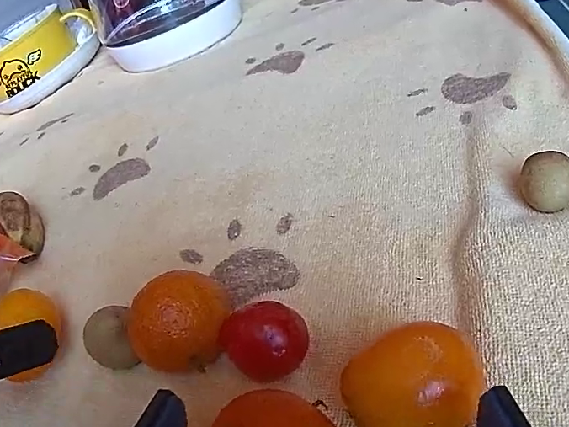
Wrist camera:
**Question:** If the camera panned left, would the small brown fruit @ (548, 182)'s distance from the centre of the view grow?
**Answer:** yes

**Question:** Sliding a ruler held flat across the picture from its bottom edge upward, which of the red tomato @ (263, 338) or the small brown fruit @ (548, 182) does the ruler reach first?
**Answer:** the red tomato

**Question:** Which direction, right or left, is a sideways-moving arm going if it passes over the small brown fruit @ (548, 182) before the red tomato @ (263, 338)?
**Answer:** left

**Question:** Scanning the photo bottom row first and moving up, which gets encountered later, the red tomato @ (263, 338) or the small brown fruit @ (548, 182)?
**Answer:** the small brown fruit

